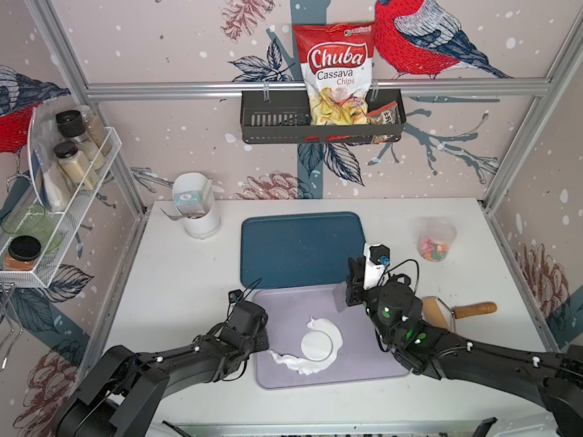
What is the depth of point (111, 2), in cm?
79.8
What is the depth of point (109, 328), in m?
0.960
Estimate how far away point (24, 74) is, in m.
0.773
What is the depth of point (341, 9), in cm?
84.2
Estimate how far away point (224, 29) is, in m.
0.869
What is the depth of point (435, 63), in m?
0.935
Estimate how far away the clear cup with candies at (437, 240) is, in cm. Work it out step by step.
Real size ≈ 12.8 cm
Opposite edges: (437, 219), (437, 262)
Size in pixels = 262 - 219 = 43 px
Focal length ≈ 370 px
Distance from the camera = focal length * real size / size in pixels = 370 * 12.8 / 43 = 110.1 cm
